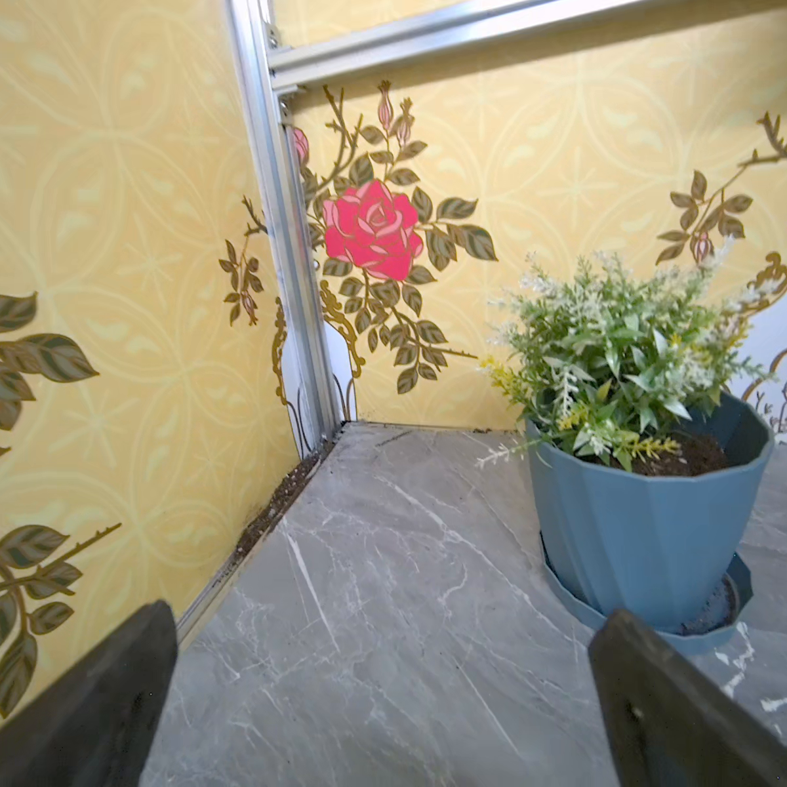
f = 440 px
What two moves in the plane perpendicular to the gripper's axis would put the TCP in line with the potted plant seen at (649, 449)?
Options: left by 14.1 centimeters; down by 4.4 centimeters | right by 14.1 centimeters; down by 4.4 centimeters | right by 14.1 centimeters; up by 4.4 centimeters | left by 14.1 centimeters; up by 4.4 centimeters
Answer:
right by 14.1 centimeters; down by 4.4 centimeters
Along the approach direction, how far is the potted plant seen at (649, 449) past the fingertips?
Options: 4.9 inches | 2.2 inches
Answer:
4.9 inches
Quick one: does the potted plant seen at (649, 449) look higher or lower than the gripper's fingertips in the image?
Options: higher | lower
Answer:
higher
